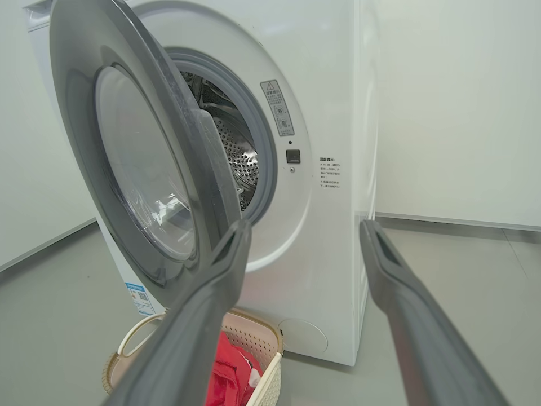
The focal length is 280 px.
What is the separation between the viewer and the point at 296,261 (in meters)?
0.49

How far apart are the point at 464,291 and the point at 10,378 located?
1.19 meters

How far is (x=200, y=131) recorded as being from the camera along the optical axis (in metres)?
0.26

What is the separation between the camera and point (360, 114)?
1.259 ft

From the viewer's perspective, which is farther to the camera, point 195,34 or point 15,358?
point 15,358

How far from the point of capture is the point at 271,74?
0.39 meters

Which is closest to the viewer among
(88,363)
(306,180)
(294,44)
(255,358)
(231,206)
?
(231,206)

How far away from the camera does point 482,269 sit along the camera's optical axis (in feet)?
2.52

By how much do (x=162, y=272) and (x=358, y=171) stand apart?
0.40 meters

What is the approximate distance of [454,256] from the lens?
33.41 inches

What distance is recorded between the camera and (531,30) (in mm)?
646

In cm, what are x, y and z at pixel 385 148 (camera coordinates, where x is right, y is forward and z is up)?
(38.9, 91.6, 18.7)

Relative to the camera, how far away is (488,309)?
62.6 cm

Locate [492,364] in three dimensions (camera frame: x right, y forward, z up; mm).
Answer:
(464, 498, -338)

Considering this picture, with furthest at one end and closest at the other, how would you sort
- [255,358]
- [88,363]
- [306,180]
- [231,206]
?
[88,363] > [255,358] > [306,180] > [231,206]

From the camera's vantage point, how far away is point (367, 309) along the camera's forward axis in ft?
2.30

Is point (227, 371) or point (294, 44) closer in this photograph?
point (294, 44)

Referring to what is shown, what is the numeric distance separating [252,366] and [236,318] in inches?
3.92

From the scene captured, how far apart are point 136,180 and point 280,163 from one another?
319mm

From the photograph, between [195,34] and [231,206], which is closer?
[231,206]

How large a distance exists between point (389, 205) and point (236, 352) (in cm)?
74.7

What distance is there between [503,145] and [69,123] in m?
1.08

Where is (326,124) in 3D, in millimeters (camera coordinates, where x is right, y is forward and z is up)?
(76, 374, 107)
